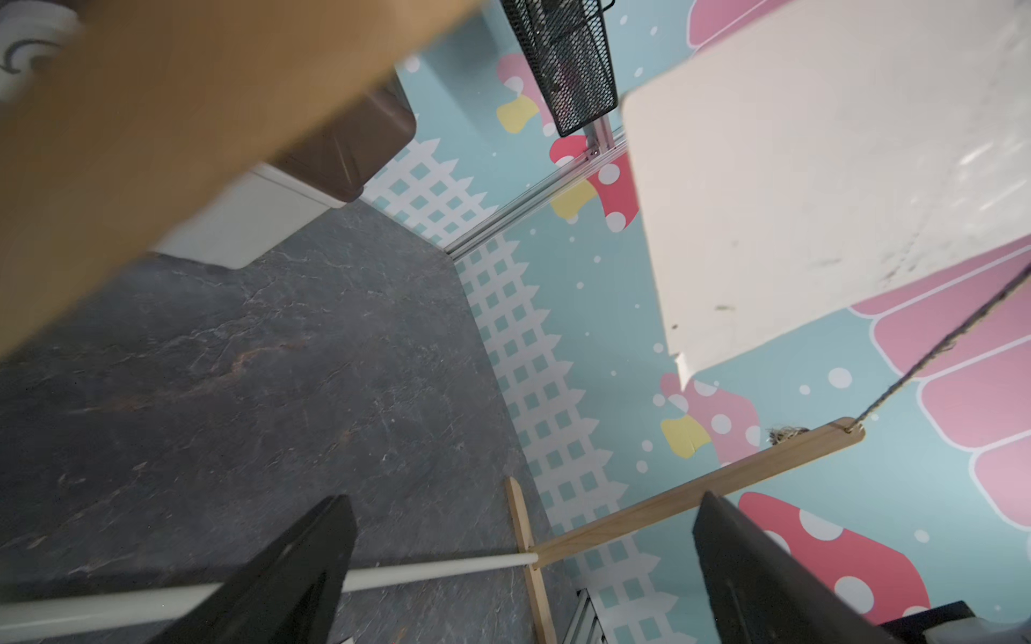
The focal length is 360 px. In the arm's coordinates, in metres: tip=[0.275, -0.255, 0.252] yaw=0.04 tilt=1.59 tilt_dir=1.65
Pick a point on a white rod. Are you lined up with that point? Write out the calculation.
White rod: at (102, 607)
Going straight down, the gripper lands: below the picture
Error right in the picture ≈ -0.018 m
Error up in the picture ≈ 0.036 m
Picture right, in the arm's axes = (cos(yaw), sin(yaw)) = (cos(0.04), sin(0.04)) = (0.999, 0.040)
Picture up, in the arm's axes = (-sin(yaw), cos(yaw)) = (-0.040, 0.999)
Move = error right * picture right + error up * picture up = -0.018 * (0.999, 0.040) + 0.036 * (-0.040, 0.999) = (-0.019, 0.035) m
Goal = tip + move = (0.275, -0.255) + (-0.019, 0.035) = (0.256, -0.220) m
Distance to move = sqrt((-0.019)^2 + 0.035^2) = 0.040 m
Lined up (within 0.02 m)? 0.040 >= 0.02, so no
